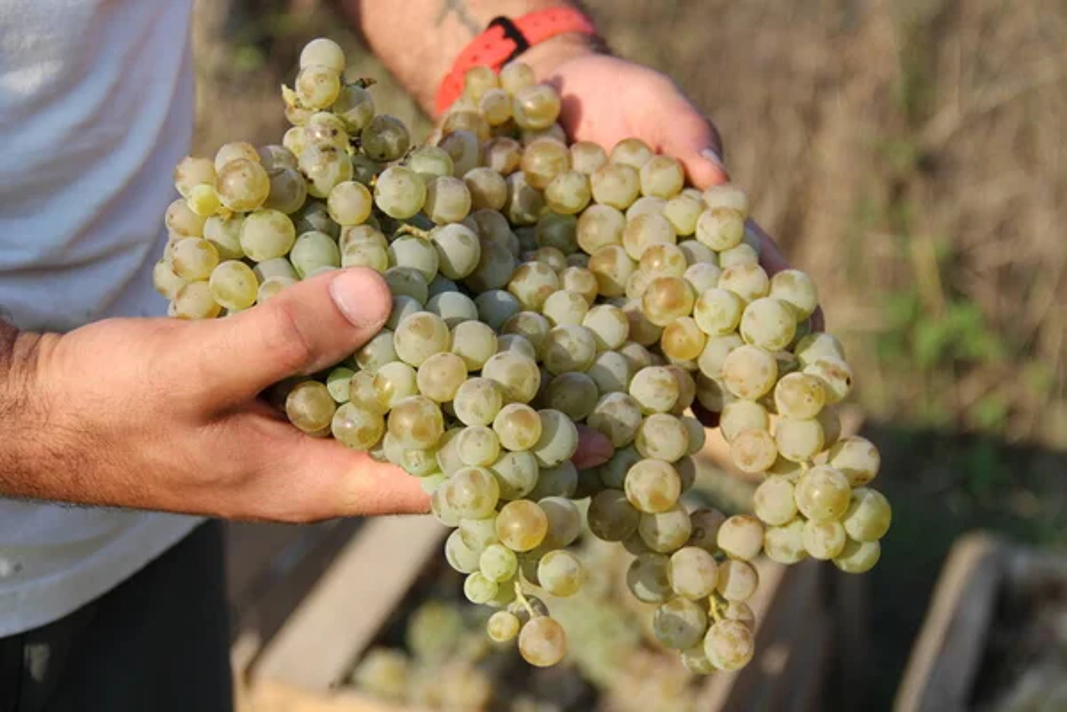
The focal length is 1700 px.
(1) What distance separates the bunch of white grapes at (545, 344) from the camera?
Solution: 54.4cm
(2) What distance separates the red wristband at (509, 45) from the camera?
Solution: 69.0cm
(3) What distance separates the surface at (648, 556) from the camera?
Solution: 54.9cm
